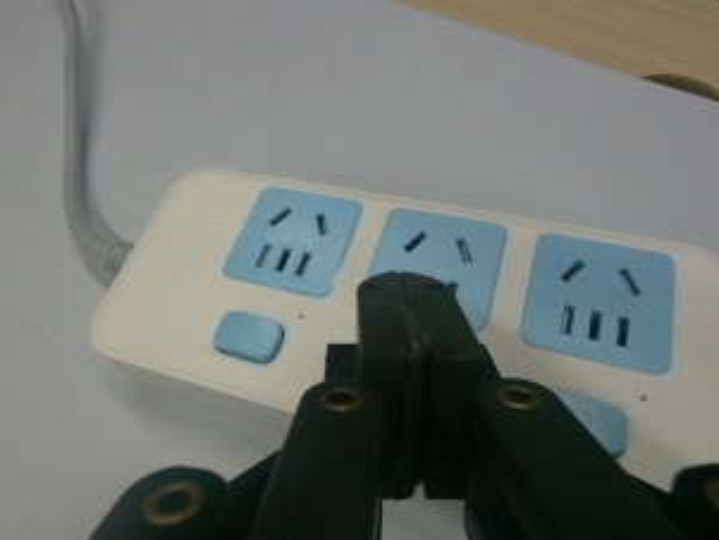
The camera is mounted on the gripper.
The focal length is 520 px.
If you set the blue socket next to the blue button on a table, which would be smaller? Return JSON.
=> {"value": "blue button"}
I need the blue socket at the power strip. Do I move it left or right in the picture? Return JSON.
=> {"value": "left"}
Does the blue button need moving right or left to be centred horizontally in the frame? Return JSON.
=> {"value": "right"}
